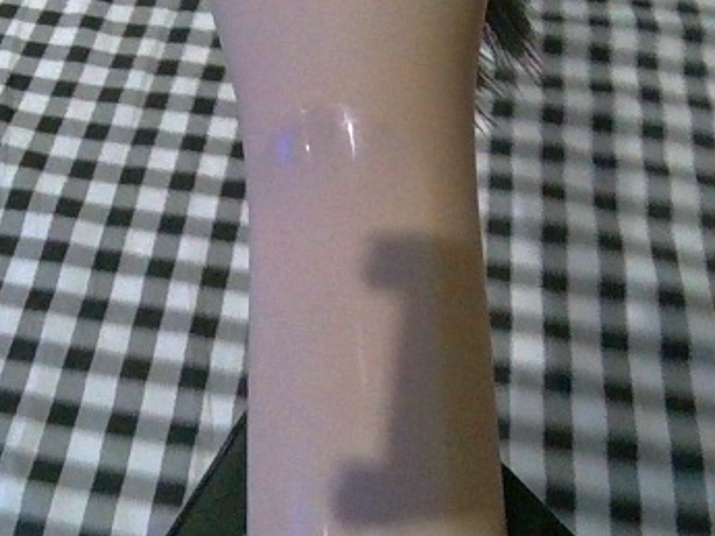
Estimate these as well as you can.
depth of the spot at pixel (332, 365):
74 millimeters
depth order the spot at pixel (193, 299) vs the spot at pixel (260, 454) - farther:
the spot at pixel (193, 299)
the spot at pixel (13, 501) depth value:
264 millimeters
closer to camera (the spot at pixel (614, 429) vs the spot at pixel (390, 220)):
the spot at pixel (390, 220)
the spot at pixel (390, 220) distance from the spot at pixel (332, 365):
15 millimeters
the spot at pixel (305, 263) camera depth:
78 millimeters
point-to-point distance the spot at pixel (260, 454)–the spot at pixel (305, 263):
18 millimeters
